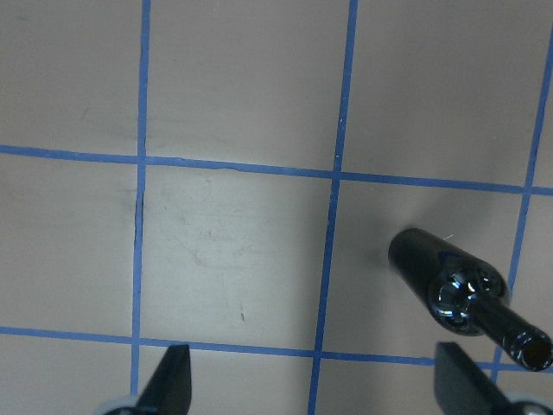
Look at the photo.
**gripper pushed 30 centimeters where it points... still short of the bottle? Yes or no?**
No

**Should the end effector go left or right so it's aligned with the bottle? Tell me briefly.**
The side of the gripper that the bottle is on is the right.

